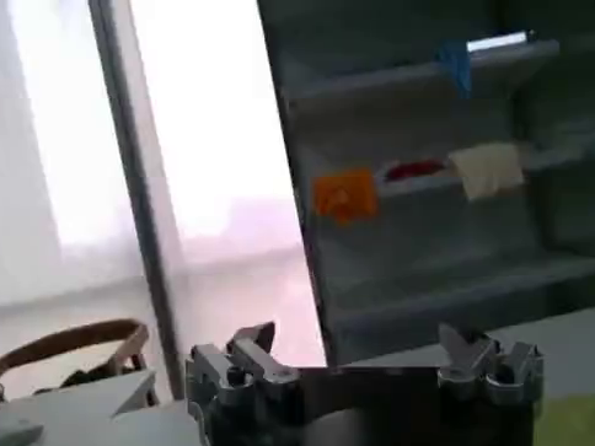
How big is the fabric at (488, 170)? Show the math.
Real size: about 19.5 cm
Edge pixels: (460, 177), (520, 163)
Apparent size = sqrt((520 - 460)^2 + (177 - 163)^2) = 62 px
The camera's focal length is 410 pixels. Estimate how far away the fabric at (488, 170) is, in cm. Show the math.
Depth = focal length * real size / apparent size = 410 * 19.5 / 62 = 129.0 cm
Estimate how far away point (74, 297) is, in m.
1.78
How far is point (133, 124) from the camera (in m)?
1.74
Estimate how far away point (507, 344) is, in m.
0.63
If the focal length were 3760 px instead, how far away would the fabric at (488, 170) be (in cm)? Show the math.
Depth = focal length * real size / apparent size = 3760 * 19.5 / 62 = 1182.6 cm
